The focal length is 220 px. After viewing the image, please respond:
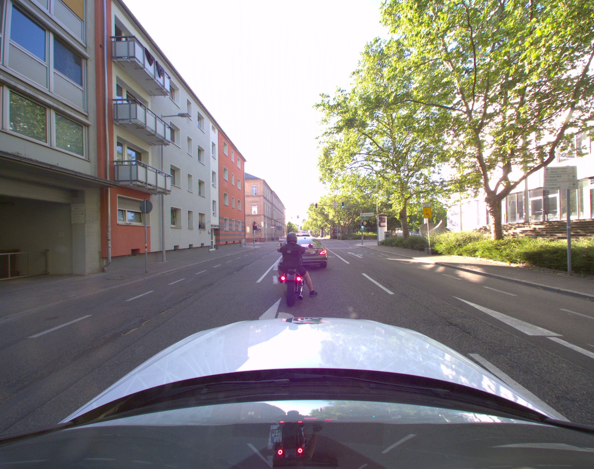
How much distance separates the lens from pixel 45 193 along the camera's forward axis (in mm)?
8001

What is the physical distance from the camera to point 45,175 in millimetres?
7284

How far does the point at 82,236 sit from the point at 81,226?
396 mm

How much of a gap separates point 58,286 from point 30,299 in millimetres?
1530

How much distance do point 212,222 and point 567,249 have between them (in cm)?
2162

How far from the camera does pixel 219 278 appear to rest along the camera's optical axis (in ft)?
27.3

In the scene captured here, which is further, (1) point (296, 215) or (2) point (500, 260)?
(1) point (296, 215)

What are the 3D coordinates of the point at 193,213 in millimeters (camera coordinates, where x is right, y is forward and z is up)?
(-8288, 17127, 1488)

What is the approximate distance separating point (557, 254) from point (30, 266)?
2031 centimetres

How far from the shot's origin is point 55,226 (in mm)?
9077

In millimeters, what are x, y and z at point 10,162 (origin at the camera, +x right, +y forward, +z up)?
(-7848, 5993, 1886)

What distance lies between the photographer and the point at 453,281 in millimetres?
7087

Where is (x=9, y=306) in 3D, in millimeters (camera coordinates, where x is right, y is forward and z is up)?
(-6937, 5277, -1724)

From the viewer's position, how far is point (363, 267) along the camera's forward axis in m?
9.94

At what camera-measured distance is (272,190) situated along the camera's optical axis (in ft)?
195

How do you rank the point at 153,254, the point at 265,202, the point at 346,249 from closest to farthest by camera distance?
1. the point at 153,254
2. the point at 346,249
3. the point at 265,202

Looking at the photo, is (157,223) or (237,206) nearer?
(157,223)

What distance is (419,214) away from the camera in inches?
835

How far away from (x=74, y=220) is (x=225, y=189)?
15.9 metres

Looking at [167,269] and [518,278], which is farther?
[167,269]

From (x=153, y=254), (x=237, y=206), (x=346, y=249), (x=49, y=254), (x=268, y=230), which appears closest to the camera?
(x=49, y=254)

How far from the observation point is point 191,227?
55.9 ft

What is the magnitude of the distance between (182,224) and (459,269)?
53.8 ft
